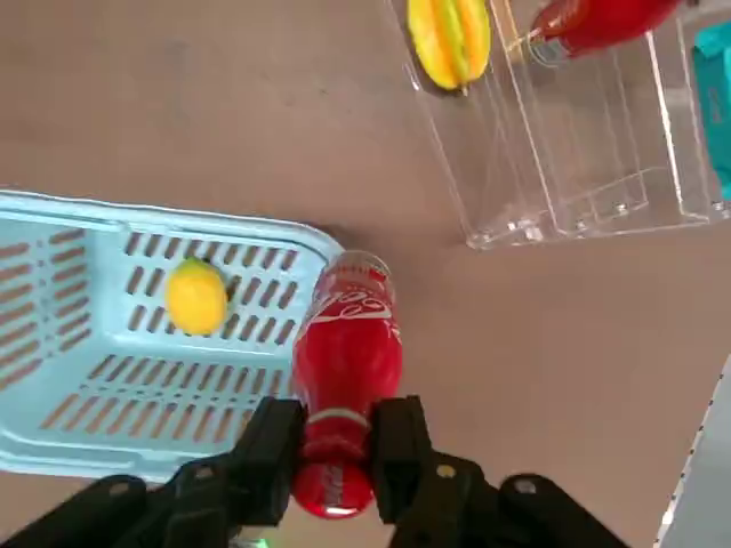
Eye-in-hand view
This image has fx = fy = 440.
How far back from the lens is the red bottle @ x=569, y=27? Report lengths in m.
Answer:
0.315 m
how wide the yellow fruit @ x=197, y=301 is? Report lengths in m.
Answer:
0.060 m
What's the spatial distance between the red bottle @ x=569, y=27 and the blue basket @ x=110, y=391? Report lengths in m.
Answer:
0.522 m
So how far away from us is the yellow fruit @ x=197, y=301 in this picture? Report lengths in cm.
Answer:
45.9 cm
